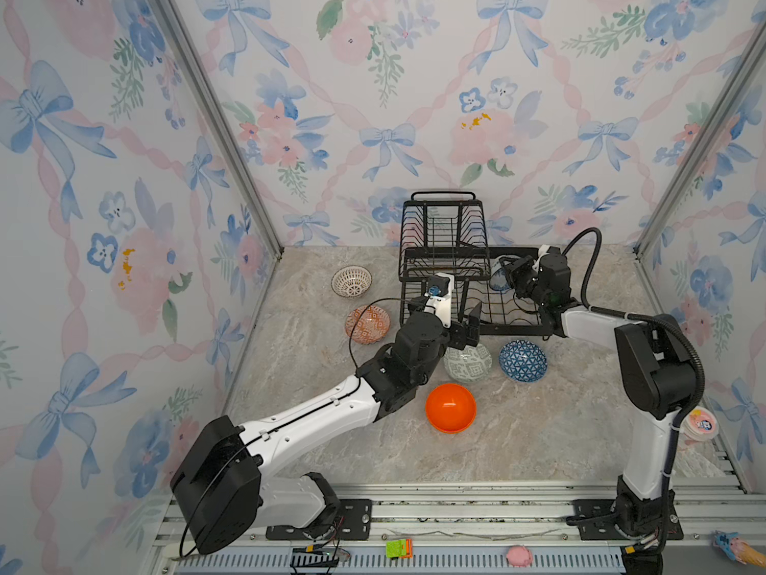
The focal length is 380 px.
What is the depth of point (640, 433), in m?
0.60
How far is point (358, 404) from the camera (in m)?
0.53
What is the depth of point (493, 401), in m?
0.91
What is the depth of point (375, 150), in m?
1.00
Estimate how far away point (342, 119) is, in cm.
94.3
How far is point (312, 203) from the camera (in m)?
1.13
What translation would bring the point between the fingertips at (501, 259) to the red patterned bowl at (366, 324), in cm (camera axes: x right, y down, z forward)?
-35.5, 17.2, 4.8
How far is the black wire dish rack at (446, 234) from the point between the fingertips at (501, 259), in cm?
15.6
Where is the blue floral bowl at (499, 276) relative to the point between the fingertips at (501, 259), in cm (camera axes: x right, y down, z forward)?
-0.7, 4.4, -1.0
